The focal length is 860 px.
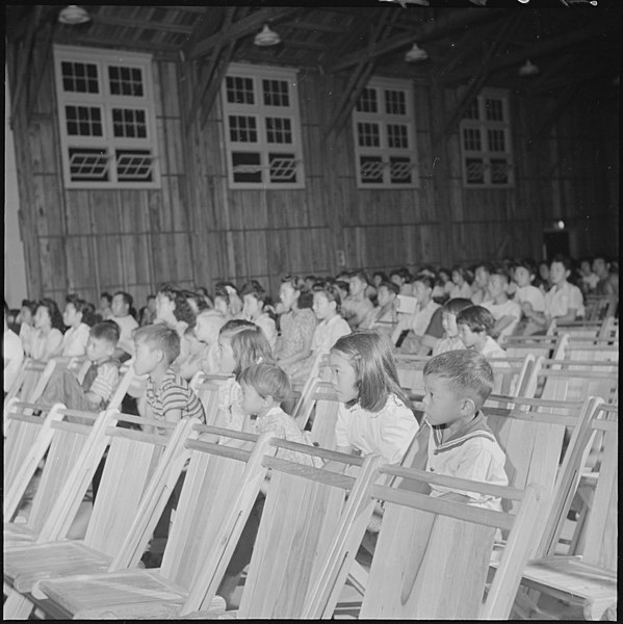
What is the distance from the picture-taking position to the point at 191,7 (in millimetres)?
15031

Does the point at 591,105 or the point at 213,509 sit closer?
the point at 213,509

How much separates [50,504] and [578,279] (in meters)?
12.2

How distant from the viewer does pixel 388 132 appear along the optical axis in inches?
733

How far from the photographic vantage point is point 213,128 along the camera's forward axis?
16203mm

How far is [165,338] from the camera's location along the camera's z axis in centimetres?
441

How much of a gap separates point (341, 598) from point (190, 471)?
1.12 m

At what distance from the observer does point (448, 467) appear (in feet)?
9.03

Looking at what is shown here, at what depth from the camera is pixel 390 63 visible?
1833cm

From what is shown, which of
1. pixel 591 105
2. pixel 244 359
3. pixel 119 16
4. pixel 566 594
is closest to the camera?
pixel 566 594

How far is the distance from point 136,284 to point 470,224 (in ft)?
27.1

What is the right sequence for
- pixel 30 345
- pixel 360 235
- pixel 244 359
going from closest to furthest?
1. pixel 244 359
2. pixel 30 345
3. pixel 360 235

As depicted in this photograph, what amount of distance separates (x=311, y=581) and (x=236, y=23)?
13.6 metres

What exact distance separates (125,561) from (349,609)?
1.00 metres

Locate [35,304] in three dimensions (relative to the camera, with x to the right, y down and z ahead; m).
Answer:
(-3.77, -0.11, 11.71)

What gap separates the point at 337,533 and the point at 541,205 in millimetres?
19940

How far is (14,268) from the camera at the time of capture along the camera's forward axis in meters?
14.1

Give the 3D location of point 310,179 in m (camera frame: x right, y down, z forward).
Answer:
(-0.02, -2.70, 17.47)

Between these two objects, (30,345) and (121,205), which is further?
(121,205)

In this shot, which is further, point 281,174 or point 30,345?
point 281,174

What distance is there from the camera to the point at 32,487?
579 centimetres

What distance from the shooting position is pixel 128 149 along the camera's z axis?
50.4 feet

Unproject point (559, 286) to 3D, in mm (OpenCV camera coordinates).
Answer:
(2963, -305, 10258)
